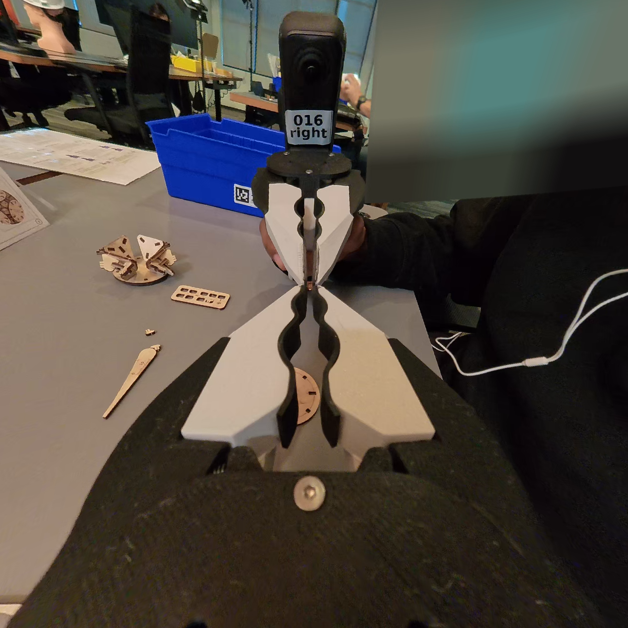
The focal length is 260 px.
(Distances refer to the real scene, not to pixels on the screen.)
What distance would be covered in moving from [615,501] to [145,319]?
0.355 m

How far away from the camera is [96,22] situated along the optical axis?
4571mm

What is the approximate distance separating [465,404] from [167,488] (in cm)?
7.4

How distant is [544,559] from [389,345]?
58mm

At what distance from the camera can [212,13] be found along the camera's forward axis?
4.868 m

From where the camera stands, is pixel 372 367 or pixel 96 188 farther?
pixel 96 188

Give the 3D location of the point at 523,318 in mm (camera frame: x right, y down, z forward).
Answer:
(181, 4, 228)

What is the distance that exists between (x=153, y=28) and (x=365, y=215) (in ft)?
6.750

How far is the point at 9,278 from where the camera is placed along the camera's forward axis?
0.807 feet

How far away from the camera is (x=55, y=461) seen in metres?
0.152

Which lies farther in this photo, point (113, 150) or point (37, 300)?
point (113, 150)

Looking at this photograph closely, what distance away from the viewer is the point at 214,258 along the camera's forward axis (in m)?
0.337

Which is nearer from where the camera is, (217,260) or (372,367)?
(372,367)

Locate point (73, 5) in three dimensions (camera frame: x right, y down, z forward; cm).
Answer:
(-422.2, -541.4, 461.7)

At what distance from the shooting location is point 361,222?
0.295 meters

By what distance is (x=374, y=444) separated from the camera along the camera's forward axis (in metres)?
0.065

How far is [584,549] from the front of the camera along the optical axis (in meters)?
0.155

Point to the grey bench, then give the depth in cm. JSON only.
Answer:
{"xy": [85, 476], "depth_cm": 15.0}
